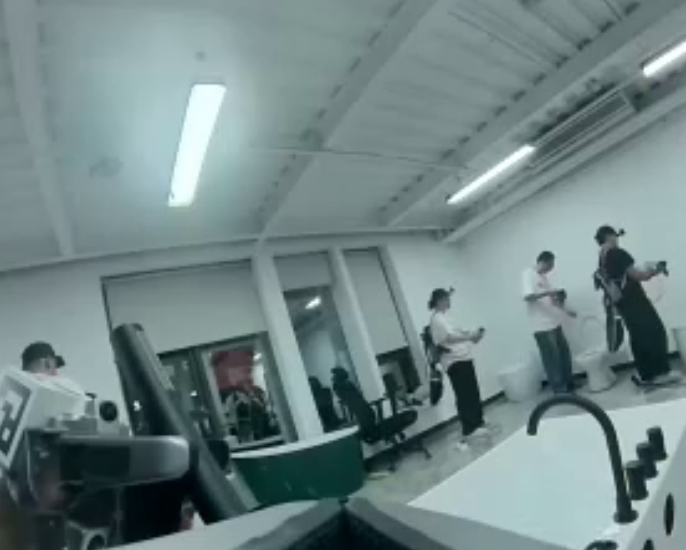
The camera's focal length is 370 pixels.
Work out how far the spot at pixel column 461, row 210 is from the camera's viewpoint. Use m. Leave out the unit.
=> 5.00
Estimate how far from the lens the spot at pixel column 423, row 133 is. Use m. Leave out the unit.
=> 3.24
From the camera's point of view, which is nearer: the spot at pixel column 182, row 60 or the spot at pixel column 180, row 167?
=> spot at pixel column 182, row 60
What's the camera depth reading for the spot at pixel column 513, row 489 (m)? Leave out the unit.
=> 1.22
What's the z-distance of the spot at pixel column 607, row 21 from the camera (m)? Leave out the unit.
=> 2.20
